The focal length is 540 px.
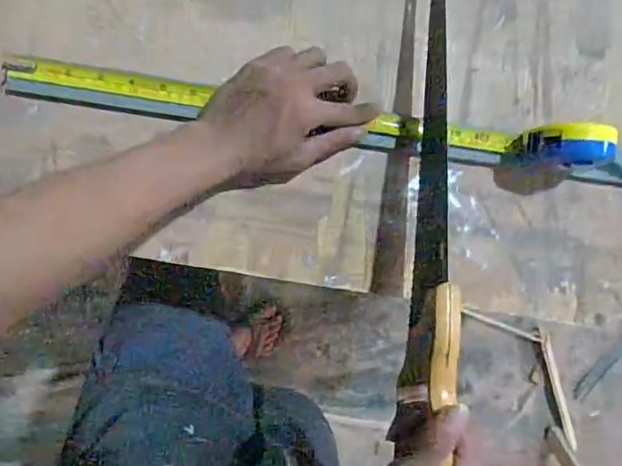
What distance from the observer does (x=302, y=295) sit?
50.82 inches

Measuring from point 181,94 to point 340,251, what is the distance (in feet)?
0.627

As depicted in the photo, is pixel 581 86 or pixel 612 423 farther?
pixel 612 423

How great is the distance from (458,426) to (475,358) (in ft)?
3.617

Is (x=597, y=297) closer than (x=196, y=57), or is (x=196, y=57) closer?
(x=196, y=57)

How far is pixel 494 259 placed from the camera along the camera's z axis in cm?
50.4

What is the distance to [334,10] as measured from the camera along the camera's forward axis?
474mm

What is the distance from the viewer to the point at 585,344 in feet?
4.680

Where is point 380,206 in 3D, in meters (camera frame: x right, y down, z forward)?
(0.062, -0.024, 0.484)

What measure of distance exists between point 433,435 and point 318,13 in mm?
356

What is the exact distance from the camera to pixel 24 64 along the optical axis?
0.426m

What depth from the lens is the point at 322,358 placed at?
130.2 centimetres

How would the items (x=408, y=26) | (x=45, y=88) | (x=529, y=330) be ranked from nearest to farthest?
(x=45, y=88), (x=408, y=26), (x=529, y=330)

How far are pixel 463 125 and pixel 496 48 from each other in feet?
0.259

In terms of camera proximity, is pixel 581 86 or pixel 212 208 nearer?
pixel 212 208

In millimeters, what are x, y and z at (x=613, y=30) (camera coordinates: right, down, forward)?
(286, -192, 516)

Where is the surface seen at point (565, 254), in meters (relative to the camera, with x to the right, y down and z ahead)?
(0.239, 0.020, 0.512)

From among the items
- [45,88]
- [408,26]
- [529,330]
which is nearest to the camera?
[45,88]

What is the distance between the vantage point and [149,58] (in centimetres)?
46.3

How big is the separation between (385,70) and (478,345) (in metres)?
1.079

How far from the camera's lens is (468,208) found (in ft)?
1.629

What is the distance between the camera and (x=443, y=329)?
15.16 inches

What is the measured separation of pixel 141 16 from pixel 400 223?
0.945 ft
